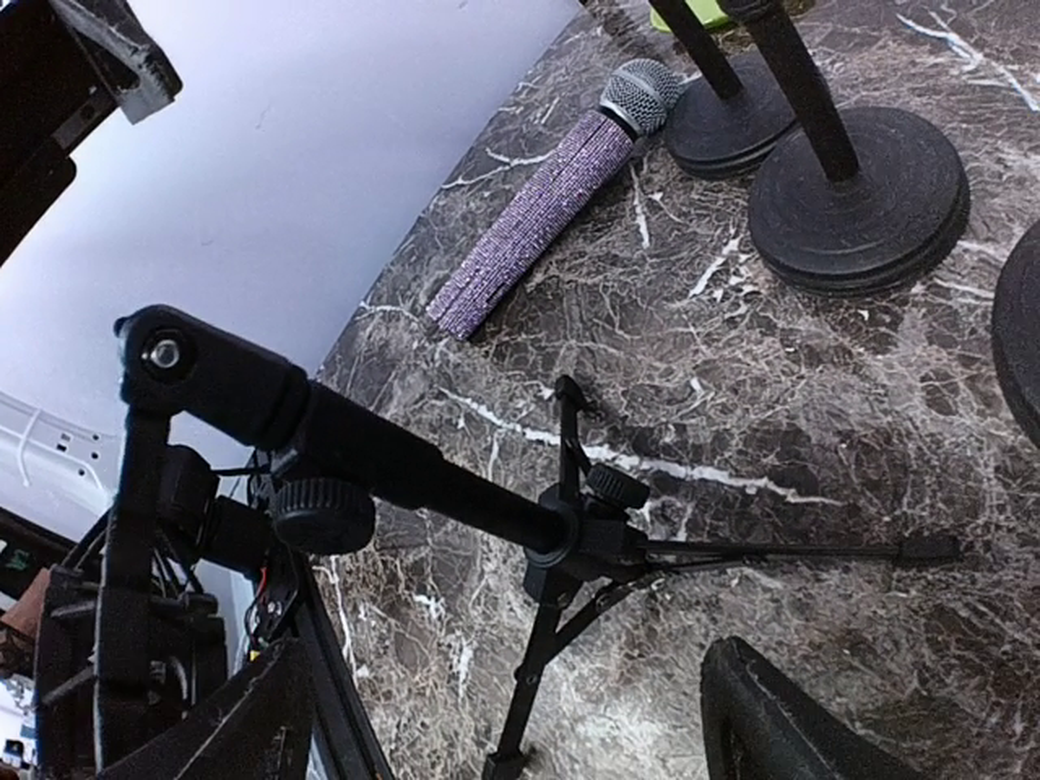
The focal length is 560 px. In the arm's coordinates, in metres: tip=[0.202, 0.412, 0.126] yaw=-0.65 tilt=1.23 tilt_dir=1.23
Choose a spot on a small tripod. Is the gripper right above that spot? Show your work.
Small tripod: pixel (608, 548)
Spot straight below the gripper: (732, 697)
Gap right in the image ≈ -0.014 m
Gap up in the image ≈ 0.048 m
Image right, in the arm's axes = (cos(yaw), sin(yaw)) = (cos(-0.65), sin(-0.65)) = (0.796, -0.605)
Image up, in the arm's axes = (-sin(yaw), cos(yaw)) = (0.605, 0.796)
Move = gap right × image right + gap up × image up = -0.014 × (0.796, -0.605) + 0.048 × (0.605, 0.796) = (0.018, 0.047) m
Target = tip + move = (0.202, 0.412) + (0.018, 0.047) = (0.220, 0.459) m
Distance to move = √(0.018² + 0.047²) = 0.050 m
Lined up (within 0.02 m)? 0.050 ≥ 0.02, so no
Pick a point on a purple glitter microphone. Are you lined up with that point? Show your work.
Purple glitter microphone: pixel (641, 93)
Spot straight below the gripper: (732, 697)
Gap right in the image ≈ 0.050 m, after correcting for the viewing angle (in raw pixels, the point is left of the landing spot)
Gap up in the image ≈ 0.328 m
Image right, in the arm's axes = (cos(yaw), sin(yaw)) = (cos(-0.65), sin(-0.65)) = (0.796, -0.605)
Image up, in the arm's axes = (-sin(yaw), cos(yaw)) = (0.605, 0.796)
Move = gap right × image right + gap up × image up = 0.050 × (0.796, -0.605) + 0.328 × (0.605, 0.796) = (0.238, 0.231) m
Target = tip + move = (0.202, 0.412) + (0.238, 0.231) = (0.440, 0.643) m
Distance to move = √(0.238² + 0.231²) = 0.332 m
Lined up (within 0.02 m)? 0.332 ≥ 0.02, so no
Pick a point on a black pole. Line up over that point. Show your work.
Black pole: pixel (774, 49)
Spot straight below the gripper: (732, 697)
Gap right in the image ≈ 0.111 m
Gap up in the image ≈ 0.173 m
Image right, in the arm's axes = (cos(yaw), sin(yaw)) = (cos(-0.65), sin(-0.65)) = (0.796, -0.605)
Image up, in the arm's axes = (-sin(yaw), cos(yaw)) = (0.605, 0.796)
Move = gap right × image right + gap up × image up = 0.111 × (0.796, -0.605) + 0.173 × (0.605, 0.796) = (0.193, 0.071) m
Target = tip + move = (0.202, 0.412) + (0.193, 0.071) = (0.395, 0.483) m
Distance to move = √(0.193² + 0.071²) = 0.206 m
Lined up before moving (within 0.02 m)? 0.206 ≥ 0.02, so no
